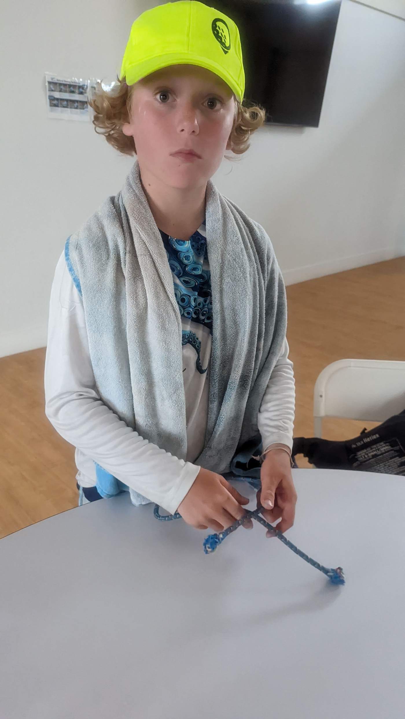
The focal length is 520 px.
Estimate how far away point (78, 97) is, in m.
2.391
